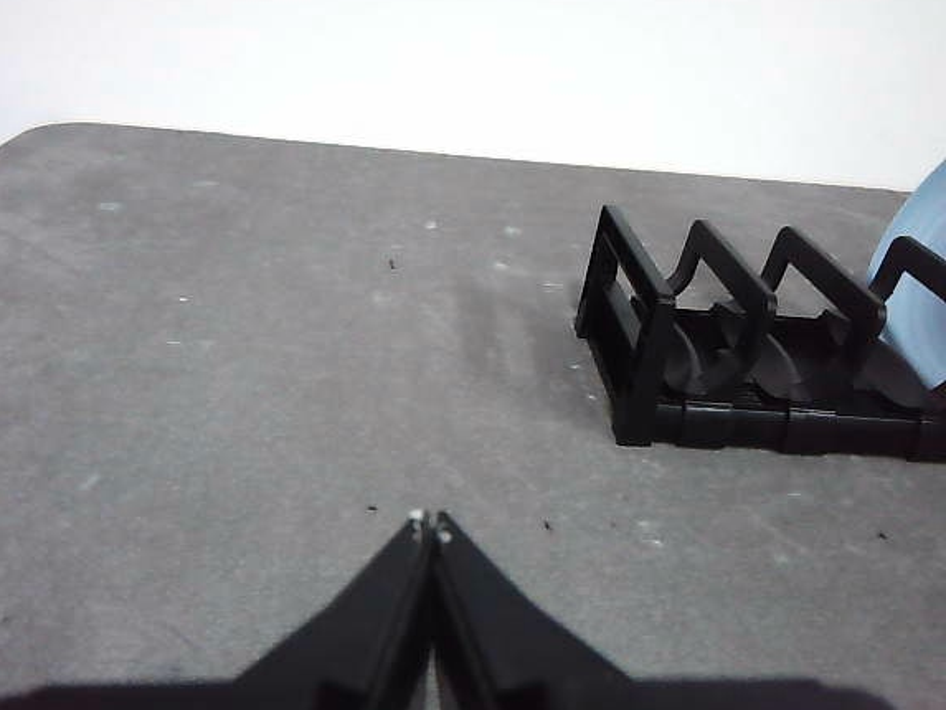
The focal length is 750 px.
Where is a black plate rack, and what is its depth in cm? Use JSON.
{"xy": [735, 372], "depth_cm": 36.4}
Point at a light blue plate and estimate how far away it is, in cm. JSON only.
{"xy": [915, 331], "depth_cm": 41.2}
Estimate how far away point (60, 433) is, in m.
0.33
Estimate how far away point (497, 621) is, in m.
0.09
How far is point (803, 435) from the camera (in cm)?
36.7
